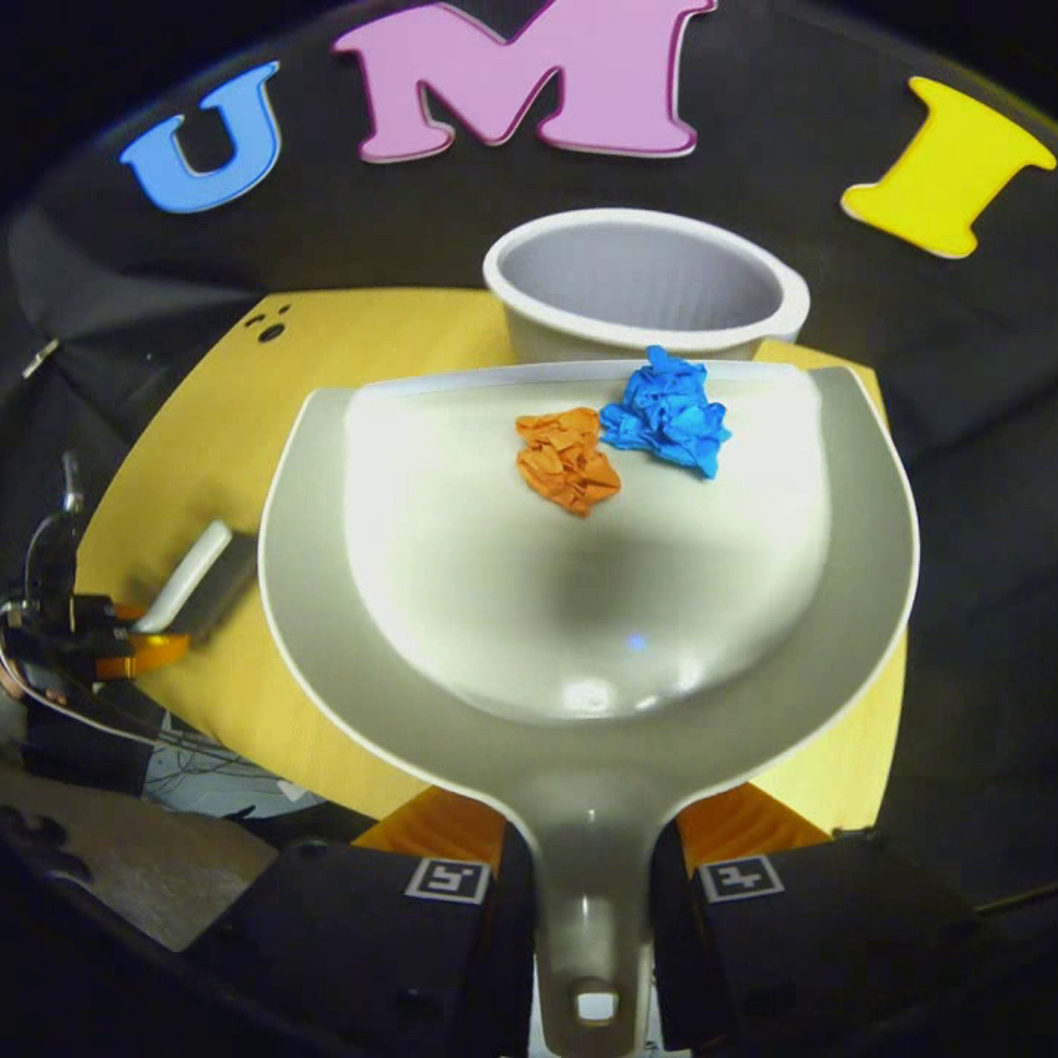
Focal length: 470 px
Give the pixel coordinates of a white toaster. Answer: not in this picture
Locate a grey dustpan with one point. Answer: [587, 588]
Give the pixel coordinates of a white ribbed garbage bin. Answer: [644, 279]
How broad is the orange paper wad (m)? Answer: 0.031
